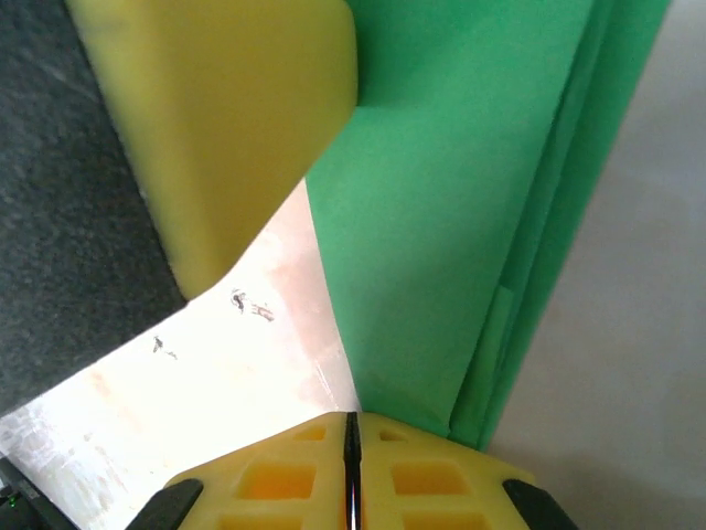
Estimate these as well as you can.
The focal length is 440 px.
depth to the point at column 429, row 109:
62 millimetres
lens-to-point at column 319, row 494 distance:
60 millimetres
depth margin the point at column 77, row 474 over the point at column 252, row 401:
161 millimetres
